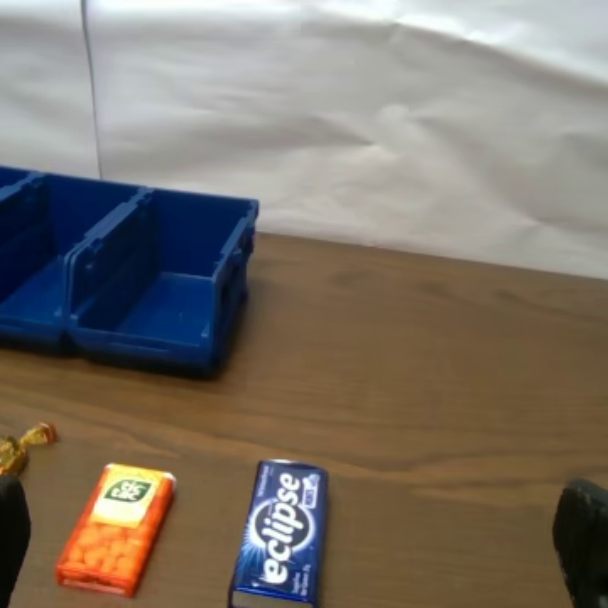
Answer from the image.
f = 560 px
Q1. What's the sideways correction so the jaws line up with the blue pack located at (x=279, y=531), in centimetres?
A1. Left: 1.1 centimetres

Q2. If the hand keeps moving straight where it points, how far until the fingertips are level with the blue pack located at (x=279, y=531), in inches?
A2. 4.1 inches

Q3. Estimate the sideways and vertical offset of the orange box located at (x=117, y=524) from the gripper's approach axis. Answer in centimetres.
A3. Left: 8.9 centimetres, then down: 14.4 centimetres

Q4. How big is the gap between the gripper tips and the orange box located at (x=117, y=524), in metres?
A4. 0.202 metres

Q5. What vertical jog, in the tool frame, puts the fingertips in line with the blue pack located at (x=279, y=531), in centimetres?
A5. Down: 14.0 centimetres

